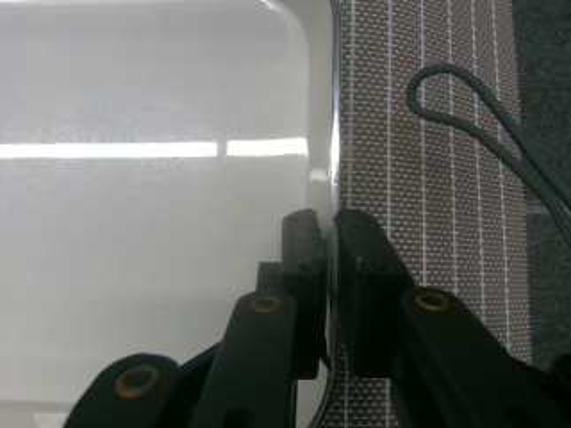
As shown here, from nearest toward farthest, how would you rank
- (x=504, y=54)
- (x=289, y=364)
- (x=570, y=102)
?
(x=289, y=364) < (x=504, y=54) < (x=570, y=102)

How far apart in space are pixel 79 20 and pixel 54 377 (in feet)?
0.392

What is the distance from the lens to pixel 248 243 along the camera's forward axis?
0.373 feet

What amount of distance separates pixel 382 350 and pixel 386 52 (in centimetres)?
9.7

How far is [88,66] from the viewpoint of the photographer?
5.17 inches

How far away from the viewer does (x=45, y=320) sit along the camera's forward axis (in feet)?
0.424

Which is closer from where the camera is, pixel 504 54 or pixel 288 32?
pixel 288 32

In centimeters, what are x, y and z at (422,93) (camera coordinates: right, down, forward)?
(4.6, -4.1, 13.1)

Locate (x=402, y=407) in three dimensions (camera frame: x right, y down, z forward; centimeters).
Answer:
(2.1, 3.5, 7.0)

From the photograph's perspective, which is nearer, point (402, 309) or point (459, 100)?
point (402, 309)

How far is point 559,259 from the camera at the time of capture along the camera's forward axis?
0.738 m

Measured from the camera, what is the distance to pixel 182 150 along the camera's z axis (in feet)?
0.425

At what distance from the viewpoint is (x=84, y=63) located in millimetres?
131

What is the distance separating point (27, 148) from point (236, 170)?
2.79 inches

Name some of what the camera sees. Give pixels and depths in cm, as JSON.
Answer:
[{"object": "shiny square metal plate", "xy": [116, 195], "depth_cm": 12.9}]

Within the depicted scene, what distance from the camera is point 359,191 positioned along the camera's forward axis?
0.120 meters

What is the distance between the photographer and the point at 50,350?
12.9 centimetres

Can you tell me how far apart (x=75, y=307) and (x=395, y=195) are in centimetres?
11.1
